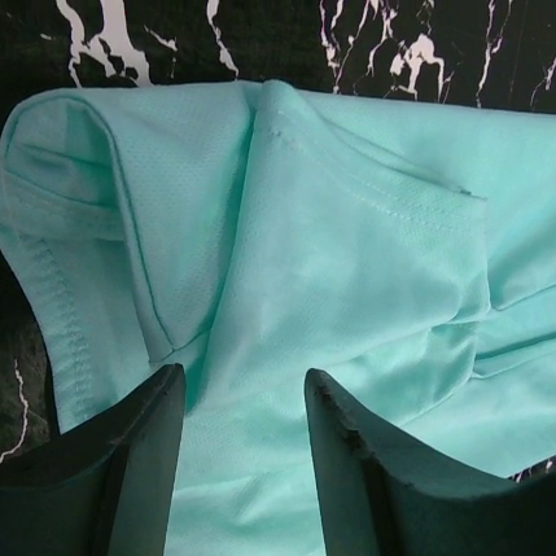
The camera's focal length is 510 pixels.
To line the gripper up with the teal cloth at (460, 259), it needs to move 10 cm right.
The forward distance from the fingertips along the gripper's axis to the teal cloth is 9 cm.
